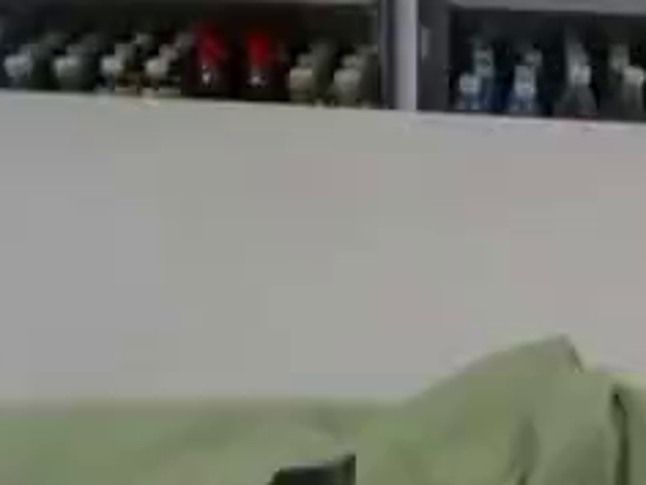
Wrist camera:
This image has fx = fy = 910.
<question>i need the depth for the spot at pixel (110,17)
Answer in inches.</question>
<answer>65.4in</answer>
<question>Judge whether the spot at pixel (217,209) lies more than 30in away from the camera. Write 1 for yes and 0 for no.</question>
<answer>0</answer>
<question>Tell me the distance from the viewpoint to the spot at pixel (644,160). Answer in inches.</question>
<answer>22.1in</answer>
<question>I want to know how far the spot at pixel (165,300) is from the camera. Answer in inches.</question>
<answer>17.7in</answer>
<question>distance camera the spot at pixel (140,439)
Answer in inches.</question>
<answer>13.8in</answer>
